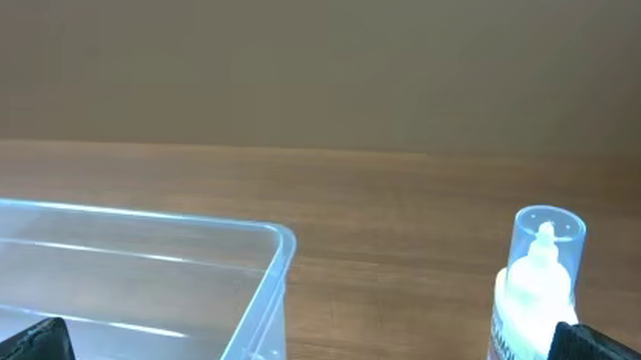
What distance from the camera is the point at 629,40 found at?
1.703 feet

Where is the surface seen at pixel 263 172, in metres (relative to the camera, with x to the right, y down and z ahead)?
(-0.067, -0.010, 0.597)

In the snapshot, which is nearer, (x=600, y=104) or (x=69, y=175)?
(x=600, y=104)

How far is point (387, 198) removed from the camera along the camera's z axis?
525 millimetres

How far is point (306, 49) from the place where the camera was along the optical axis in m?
0.588

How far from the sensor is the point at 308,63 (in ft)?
1.958

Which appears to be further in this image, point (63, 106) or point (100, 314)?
point (63, 106)

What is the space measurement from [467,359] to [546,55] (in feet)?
1.203

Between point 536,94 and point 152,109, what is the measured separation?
0.486 meters

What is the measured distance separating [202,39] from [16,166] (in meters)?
0.301

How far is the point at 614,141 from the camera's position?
0.573 m

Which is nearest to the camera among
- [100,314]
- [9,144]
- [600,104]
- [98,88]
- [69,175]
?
[100,314]

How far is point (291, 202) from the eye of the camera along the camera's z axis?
1.734 feet

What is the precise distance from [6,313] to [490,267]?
0.385m

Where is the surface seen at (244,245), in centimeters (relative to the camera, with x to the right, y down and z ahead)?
(-4.6, 3.9, 30.2)

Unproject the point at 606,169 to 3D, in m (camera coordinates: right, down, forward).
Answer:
(0.325, -0.012, 0.557)

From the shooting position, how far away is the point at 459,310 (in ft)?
1.218

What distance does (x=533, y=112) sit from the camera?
57.5cm

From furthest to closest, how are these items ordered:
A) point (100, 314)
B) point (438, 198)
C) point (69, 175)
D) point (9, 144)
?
point (9, 144) > point (69, 175) > point (438, 198) > point (100, 314)

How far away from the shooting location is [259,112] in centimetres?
64.0

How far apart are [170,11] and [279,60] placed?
14.5 centimetres

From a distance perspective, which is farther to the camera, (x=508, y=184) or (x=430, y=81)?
(x=430, y=81)

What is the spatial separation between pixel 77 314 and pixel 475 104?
0.461 meters
